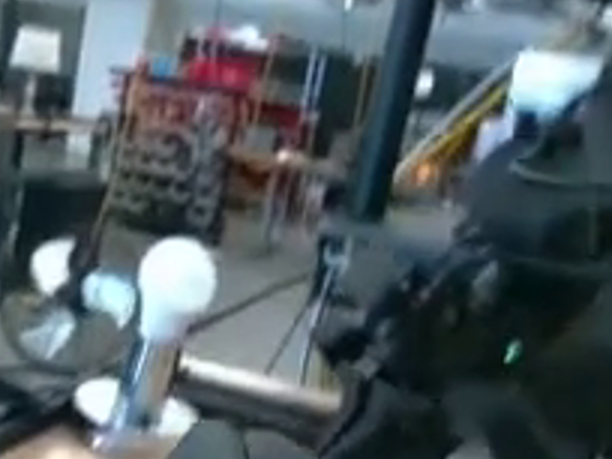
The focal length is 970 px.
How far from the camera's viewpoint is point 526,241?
49.7 cm

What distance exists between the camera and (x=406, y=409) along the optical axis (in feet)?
1.704

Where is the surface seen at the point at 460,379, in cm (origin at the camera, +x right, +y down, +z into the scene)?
(7.7, 7.8, 51.2)

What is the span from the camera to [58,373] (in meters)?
0.620

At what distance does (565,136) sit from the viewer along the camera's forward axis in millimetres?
506

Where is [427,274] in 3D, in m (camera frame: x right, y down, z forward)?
(0.060, 0.024, 0.517)

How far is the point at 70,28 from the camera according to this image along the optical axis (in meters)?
4.209

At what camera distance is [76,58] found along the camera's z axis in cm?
424.1

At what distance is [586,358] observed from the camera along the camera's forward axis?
50.1cm

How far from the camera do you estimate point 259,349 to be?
28.71 inches

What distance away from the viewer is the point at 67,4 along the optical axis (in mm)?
4182

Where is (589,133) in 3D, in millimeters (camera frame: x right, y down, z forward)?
(136, -46, 507)
